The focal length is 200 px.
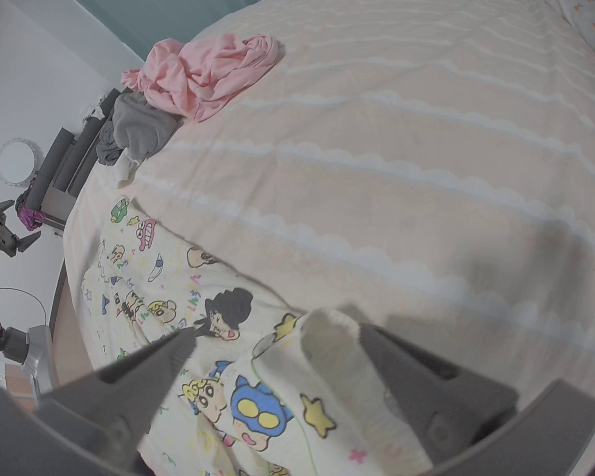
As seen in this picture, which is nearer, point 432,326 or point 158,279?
point 432,326

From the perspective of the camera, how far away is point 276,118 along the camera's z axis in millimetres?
218

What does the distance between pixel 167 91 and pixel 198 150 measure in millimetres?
170

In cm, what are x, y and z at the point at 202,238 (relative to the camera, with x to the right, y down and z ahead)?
(-10.0, 0.1, 20.0)

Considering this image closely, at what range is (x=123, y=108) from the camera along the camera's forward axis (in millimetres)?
255

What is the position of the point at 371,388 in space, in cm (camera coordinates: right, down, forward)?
(4.8, 9.3, 10.8)

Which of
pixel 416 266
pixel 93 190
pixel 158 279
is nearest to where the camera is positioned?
pixel 416 266

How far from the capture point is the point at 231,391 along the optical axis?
107 millimetres

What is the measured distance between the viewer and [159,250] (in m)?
0.214

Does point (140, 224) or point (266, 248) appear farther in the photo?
point (140, 224)

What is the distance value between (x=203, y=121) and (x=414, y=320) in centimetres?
38.4

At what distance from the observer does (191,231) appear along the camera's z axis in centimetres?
21.0

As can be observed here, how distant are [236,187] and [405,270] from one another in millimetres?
173

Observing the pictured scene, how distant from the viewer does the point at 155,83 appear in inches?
10.40

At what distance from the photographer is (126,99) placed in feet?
0.915

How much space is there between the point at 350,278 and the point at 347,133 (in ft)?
0.426

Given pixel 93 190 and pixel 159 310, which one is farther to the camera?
pixel 93 190

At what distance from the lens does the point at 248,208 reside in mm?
189

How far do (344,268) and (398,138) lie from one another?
120 millimetres

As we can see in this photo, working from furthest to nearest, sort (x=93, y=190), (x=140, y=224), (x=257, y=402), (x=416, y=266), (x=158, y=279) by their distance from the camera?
(x=93, y=190) → (x=140, y=224) → (x=158, y=279) → (x=416, y=266) → (x=257, y=402)

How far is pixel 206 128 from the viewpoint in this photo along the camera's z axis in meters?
0.275

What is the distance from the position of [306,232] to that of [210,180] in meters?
0.145

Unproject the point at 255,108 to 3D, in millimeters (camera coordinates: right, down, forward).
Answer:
(-54, -177, 241)
